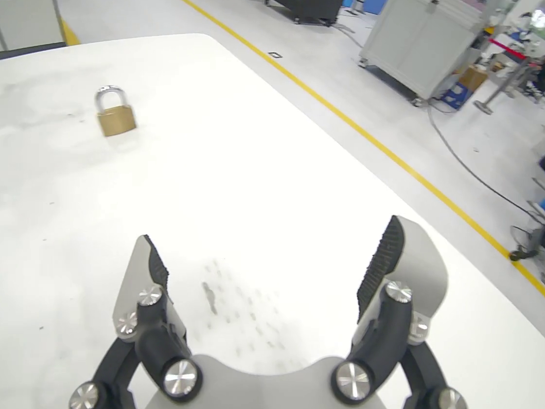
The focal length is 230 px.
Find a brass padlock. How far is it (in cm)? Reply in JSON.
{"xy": [117, 119], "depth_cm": 30.3}
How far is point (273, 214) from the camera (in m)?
0.299
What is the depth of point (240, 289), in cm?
23.3
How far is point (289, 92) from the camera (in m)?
1.898
